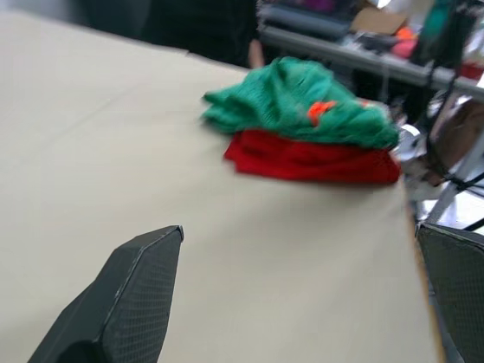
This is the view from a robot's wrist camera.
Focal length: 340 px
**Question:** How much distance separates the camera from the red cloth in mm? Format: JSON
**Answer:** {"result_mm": 363}

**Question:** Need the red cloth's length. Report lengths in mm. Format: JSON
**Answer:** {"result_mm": 185}

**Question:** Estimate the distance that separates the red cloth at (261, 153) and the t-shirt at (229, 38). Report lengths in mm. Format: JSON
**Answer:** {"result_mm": 659}

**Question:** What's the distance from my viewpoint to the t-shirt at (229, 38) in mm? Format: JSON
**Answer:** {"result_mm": 891}

